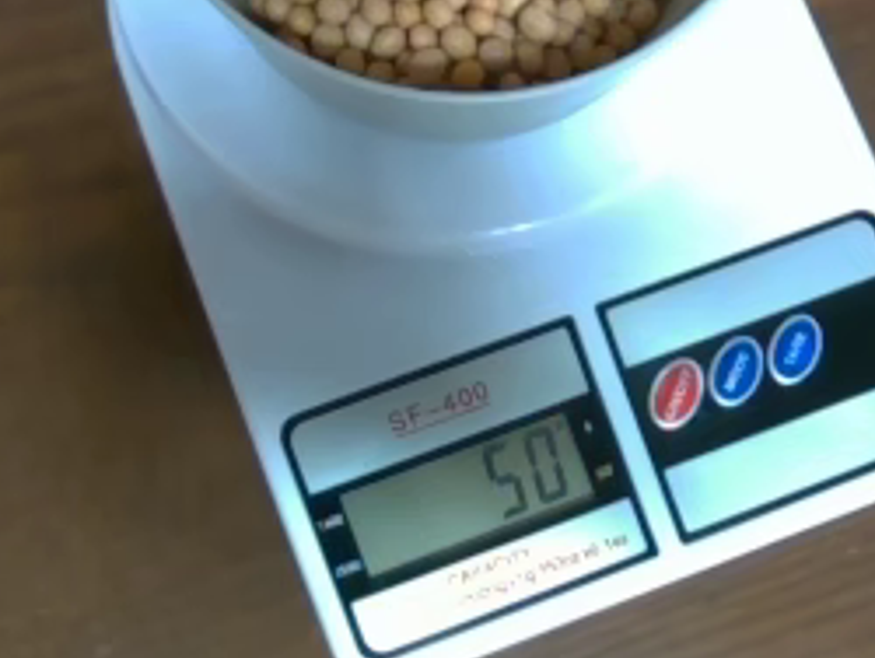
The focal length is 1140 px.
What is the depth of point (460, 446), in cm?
24.8
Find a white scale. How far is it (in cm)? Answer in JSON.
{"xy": [582, 348], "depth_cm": 25.3}
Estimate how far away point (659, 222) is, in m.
0.256
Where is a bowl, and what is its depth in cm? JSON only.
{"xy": [428, 110], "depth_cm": 19.8}
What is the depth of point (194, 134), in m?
0.230
